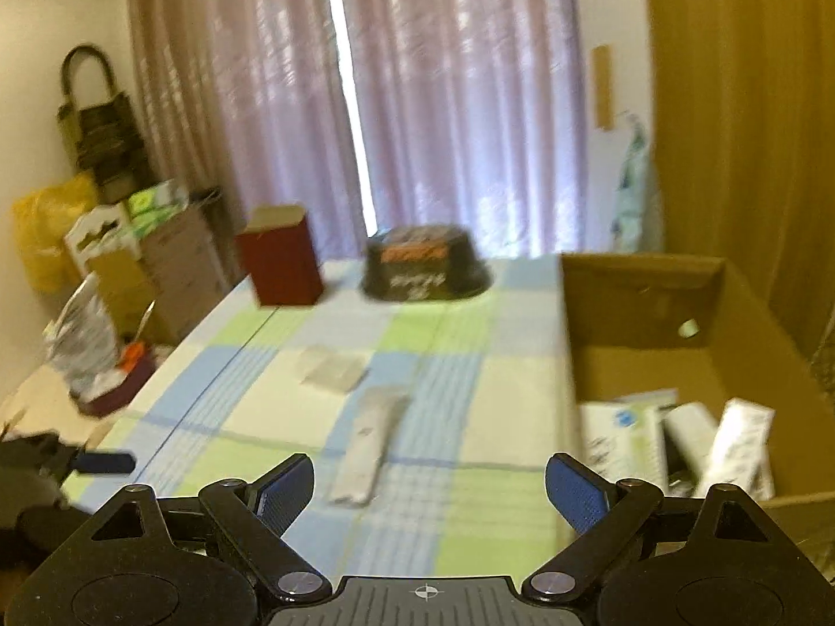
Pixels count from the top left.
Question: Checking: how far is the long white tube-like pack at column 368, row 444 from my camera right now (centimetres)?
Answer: About 41.6cm

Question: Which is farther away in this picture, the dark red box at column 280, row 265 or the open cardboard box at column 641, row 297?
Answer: The dark red box

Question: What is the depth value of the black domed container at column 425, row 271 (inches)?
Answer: About 24.8in

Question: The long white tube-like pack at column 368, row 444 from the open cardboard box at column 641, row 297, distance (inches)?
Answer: About 13.6in

